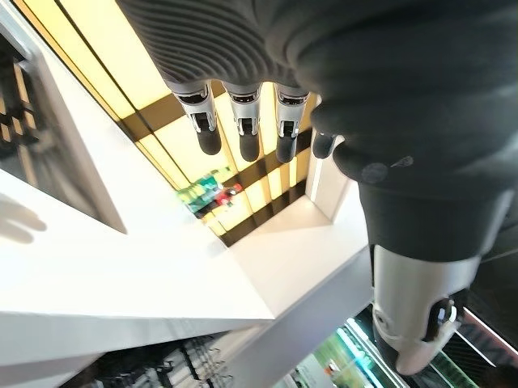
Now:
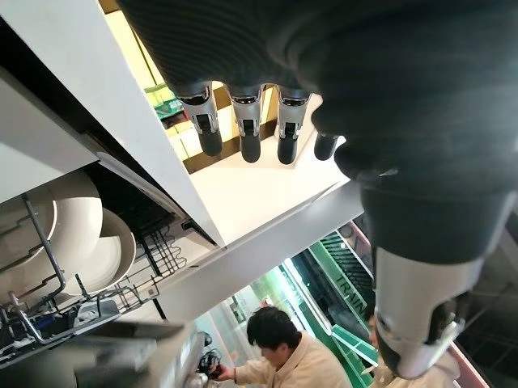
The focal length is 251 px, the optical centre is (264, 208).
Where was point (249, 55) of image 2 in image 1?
on the gripper
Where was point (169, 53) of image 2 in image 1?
on the gripper
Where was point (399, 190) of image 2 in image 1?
on the gripper
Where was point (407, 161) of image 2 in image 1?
on the gripper
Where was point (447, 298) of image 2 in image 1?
on the gripper
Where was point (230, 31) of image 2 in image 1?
on the gripper
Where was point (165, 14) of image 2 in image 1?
on the gripper
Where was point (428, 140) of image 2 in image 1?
on the gripper
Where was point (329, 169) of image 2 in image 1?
hidden
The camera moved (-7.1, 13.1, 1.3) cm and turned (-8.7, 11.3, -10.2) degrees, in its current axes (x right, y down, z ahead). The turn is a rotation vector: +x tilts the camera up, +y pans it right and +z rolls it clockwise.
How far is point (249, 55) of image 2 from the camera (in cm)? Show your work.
Same point in image 1: it moves with the camera, so can't triangulate
Depth ~ 7.1 cm
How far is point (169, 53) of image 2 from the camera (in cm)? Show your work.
Same point in image 1: it moves with the camera, so can't triangulate
Depth ~ 7.6 cm
